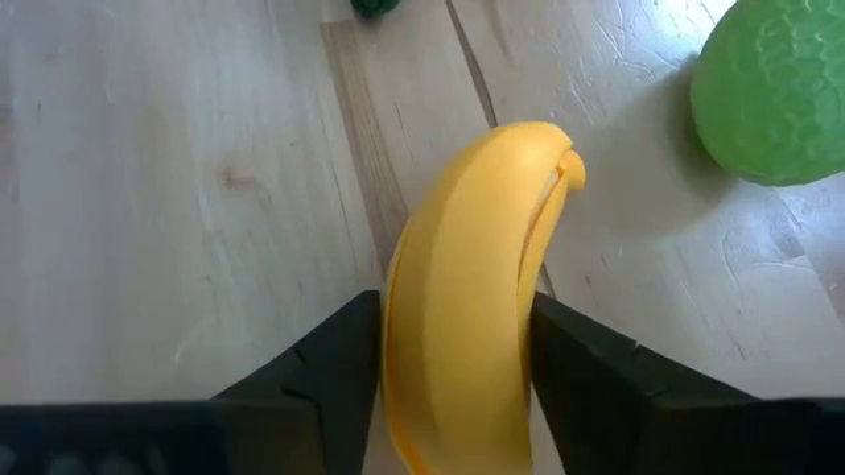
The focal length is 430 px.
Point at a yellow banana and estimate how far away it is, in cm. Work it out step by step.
Pixel: (477, 235)
Opposite edges: (388, 281), (530, 307)
Size in the image = sqrt((530 - 388)^2 + (307 - 281)^2) = 144 px
Physical size: about 3.2 cm
Depth = focal length * physical size / size in the image = 430 * 3.2 / 144 = 9.6 cm
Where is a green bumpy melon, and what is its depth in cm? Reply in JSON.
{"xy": [770, 67], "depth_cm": 10.6}
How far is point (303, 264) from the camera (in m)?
0.119
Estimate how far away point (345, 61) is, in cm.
13.7
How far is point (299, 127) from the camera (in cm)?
13.0
